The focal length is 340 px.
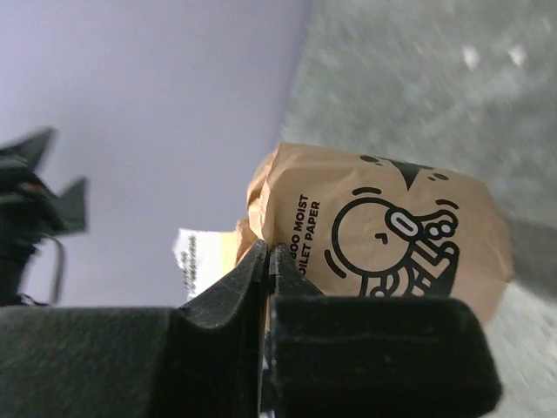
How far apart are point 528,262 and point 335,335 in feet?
0.805

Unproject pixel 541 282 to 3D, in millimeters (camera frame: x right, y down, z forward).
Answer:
(162, 48, 214)

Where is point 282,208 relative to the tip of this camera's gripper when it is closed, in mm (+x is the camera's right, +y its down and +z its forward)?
(2, -16, 2)

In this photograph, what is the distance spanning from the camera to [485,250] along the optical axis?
6.05 inches

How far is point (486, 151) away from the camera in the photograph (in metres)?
0.251

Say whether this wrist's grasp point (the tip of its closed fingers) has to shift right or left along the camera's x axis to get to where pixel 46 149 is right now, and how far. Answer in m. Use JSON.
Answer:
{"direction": "left", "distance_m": 0.256}

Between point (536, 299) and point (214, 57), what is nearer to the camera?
point (536, 299)

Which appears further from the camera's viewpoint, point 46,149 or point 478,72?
point 46,149

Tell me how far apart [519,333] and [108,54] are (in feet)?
1.817

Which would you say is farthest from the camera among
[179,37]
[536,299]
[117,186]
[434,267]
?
[117,186]

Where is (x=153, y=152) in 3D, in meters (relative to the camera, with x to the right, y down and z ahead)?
(-0.215, -0.088, 0.558)

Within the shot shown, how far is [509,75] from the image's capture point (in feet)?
0.780

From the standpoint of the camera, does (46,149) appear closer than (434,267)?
No

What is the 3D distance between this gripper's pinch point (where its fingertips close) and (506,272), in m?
0.104

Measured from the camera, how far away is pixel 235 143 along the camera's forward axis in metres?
0.600

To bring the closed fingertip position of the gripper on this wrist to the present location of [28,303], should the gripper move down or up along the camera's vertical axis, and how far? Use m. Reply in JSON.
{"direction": "down", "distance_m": 0.083}

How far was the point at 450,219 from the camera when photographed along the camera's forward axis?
6.06 inches

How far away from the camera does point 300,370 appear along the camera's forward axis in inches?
1.18

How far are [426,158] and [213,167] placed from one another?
39.8cm

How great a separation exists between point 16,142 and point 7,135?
0.497 ft

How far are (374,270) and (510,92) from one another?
18.3cm

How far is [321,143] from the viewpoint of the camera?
0.471 meters

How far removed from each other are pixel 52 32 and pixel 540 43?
20.85 inches

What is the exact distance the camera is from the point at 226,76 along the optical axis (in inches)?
21.23

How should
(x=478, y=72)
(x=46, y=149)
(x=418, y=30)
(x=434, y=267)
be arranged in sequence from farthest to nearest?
1. (x=46, y=149)
2. (x=418, y=30)
3. (x=478, y=72)
4. (x=434, y=267)

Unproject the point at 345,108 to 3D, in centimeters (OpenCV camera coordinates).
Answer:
(7.5, -12.0, 42.0)

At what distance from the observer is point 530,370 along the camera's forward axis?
0.217 meters
